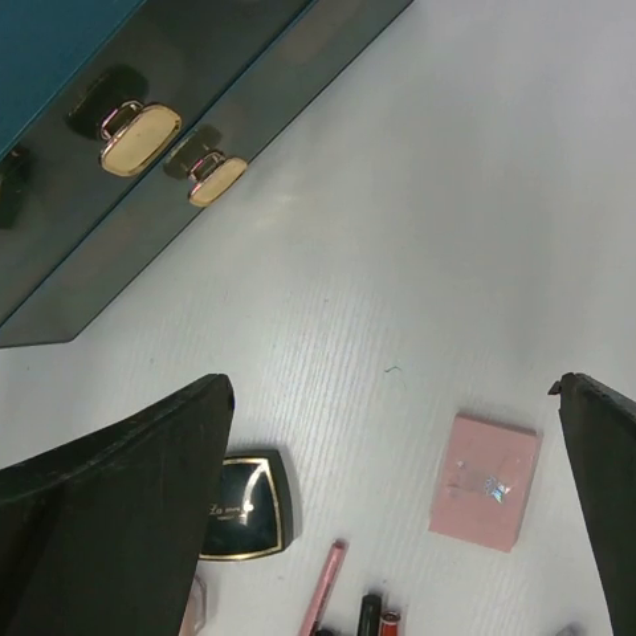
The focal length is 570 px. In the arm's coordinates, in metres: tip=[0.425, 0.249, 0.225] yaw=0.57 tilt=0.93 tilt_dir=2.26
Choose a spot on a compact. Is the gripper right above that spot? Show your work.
Compact: at (251, 510)
Spot straight below the gripper: (448, 357)
Gap right in the picture ≈ -0.123 m
Gap up in the picture ≈ -0.097 m
Picture right, in the arm's axes = (cos(yaw), sin(yaw)) = (cos(0.57), sin(0.57)) = (0.842, 0.540)
Picture up, in the arm's axes = (-sin(yaw), cos(yaw)) = (-0.540, 0.842)
Move = gap right * picture right + gap up * picture up = -0.123 * (0.842, 0.540) + (-0.097) * (-0.540, 0.842) = (-0.051, -0.148) m
New position = tip + move = (0.425, 0.249) + (-0.051, -0.148) = (0.374, 0.101) m
Distance to move = sqrt((-0.051)^2 + (-0.148)^2) = 0.157 m
Lined up (within 0.02 m)? 0.157 >= 0.02, so no
